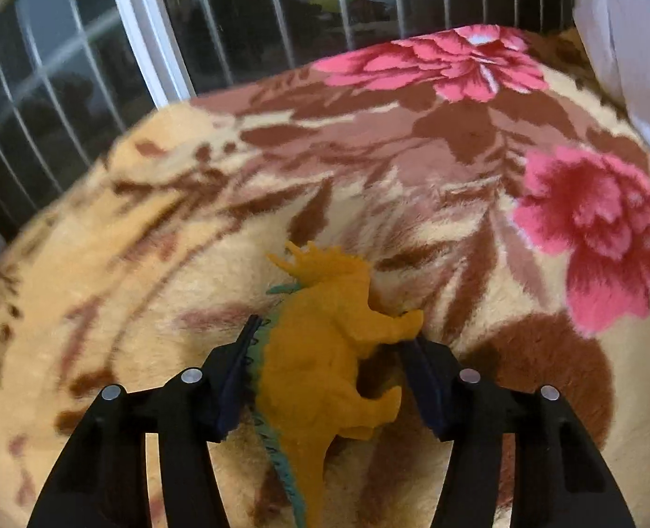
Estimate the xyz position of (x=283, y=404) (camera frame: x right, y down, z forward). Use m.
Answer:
(-0.012, 0.042, 0.078)

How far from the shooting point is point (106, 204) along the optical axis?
22.8 centimetres

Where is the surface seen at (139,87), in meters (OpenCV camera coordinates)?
(-0.320, -0.294, 0.348)

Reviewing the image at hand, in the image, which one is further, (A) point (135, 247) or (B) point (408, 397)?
(A) point (135, 247)

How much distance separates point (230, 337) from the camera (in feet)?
0.42

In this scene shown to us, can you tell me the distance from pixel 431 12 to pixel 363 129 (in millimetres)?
427

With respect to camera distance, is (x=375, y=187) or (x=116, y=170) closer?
(x=375, y=187)

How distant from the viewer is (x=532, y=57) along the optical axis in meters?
0.28

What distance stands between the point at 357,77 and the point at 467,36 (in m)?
0.22

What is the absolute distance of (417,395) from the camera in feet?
0.28

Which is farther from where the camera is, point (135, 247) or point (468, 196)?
point (135, 247)

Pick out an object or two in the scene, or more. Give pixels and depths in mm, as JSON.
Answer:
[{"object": "orange toy dinosaur", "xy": [325, 350], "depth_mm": 85}, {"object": "floral blanket", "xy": [495, 369], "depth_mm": 99}]

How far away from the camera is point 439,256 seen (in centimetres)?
13.5

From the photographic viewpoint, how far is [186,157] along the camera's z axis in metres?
0.24

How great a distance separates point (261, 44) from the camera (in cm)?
36.9

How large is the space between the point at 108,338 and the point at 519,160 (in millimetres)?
300

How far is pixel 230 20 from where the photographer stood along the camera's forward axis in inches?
12.56

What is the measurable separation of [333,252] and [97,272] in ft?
0.62
